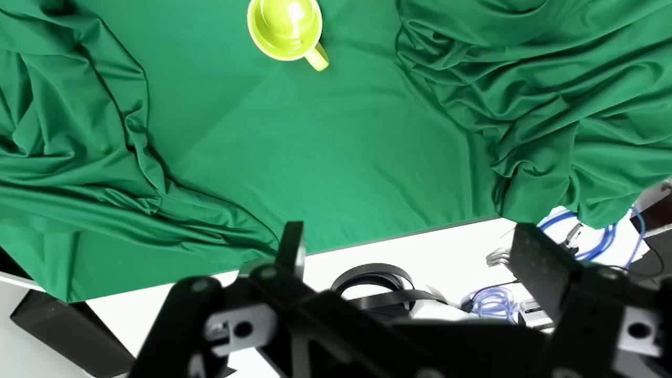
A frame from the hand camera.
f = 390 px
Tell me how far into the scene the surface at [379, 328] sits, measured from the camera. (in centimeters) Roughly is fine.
8 cm
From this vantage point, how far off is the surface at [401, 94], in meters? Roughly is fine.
0.61 m
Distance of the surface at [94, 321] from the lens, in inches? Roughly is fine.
50 in
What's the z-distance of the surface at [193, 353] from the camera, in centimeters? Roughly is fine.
8 cm
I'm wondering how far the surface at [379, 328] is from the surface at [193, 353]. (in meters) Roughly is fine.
0.04 m
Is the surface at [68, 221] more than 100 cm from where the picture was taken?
No
